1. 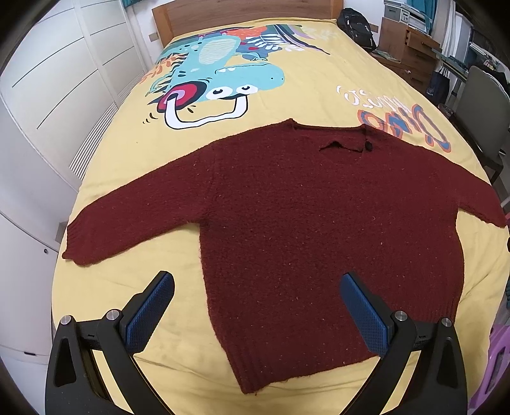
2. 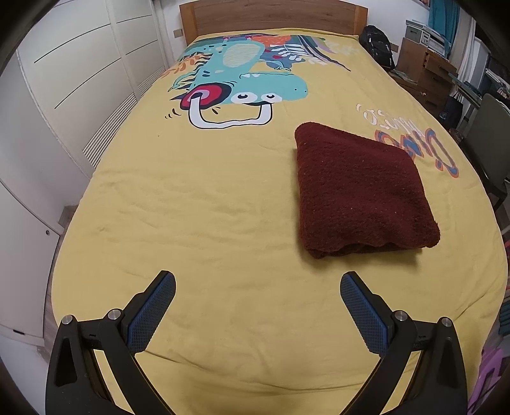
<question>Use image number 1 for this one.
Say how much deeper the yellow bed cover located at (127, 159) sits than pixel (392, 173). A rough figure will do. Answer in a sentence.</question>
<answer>The yellow bed cover located at (127, 159) is 16 cm farther back.</answer>
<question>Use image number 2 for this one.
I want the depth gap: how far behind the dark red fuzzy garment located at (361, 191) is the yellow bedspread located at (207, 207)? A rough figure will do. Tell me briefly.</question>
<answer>Something like 8 cm.</answer>
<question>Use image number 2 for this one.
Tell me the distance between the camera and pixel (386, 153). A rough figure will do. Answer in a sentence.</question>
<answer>I'd say 30 cm.</answer>
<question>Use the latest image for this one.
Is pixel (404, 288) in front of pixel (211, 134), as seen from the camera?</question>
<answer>yes</answer>
